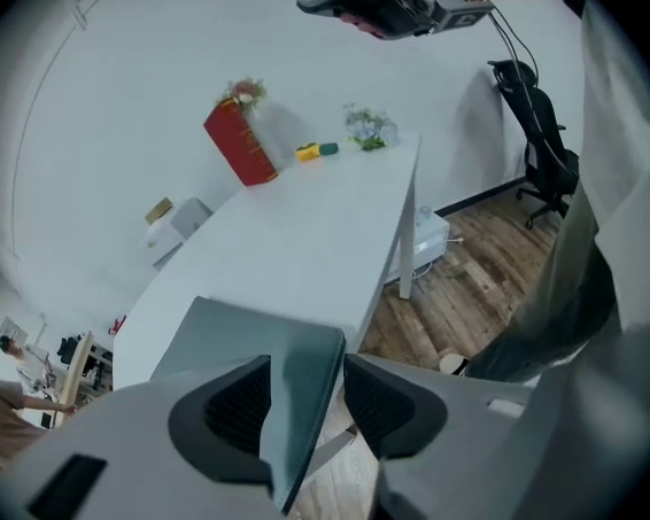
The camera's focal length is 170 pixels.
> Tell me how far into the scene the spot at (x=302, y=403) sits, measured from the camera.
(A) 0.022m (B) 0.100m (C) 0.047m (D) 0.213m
(B) 0.100m
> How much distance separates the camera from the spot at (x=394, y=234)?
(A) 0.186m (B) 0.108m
(A) 0.186m
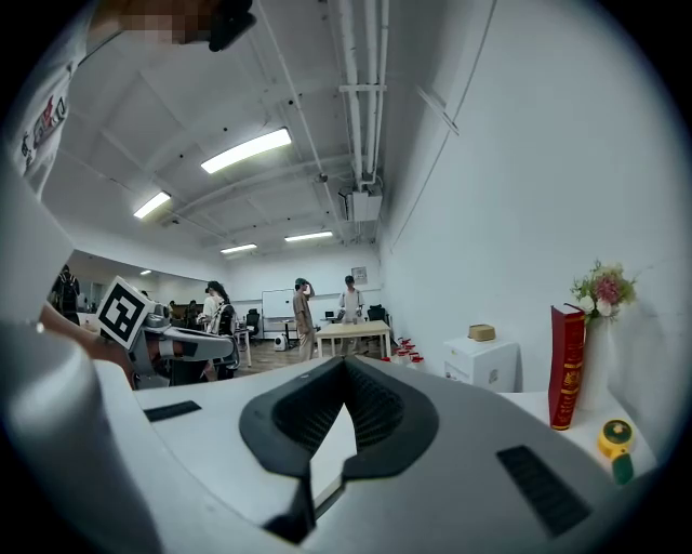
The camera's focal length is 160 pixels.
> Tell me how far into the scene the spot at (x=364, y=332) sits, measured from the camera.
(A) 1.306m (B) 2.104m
(B) 2.104m
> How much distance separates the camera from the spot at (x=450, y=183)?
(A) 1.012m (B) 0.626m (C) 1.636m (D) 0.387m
(A) 1.012m
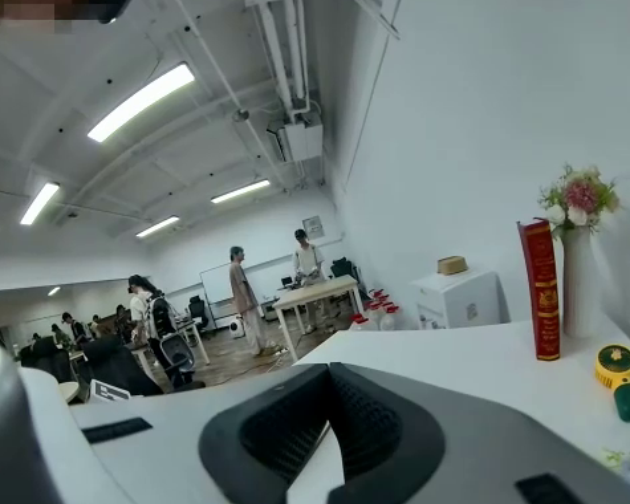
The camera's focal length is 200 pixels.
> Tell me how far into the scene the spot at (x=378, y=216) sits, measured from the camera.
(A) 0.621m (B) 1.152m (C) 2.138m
(C) 2.138m
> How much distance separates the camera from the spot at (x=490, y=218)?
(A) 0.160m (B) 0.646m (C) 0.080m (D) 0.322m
(B) 0.646m
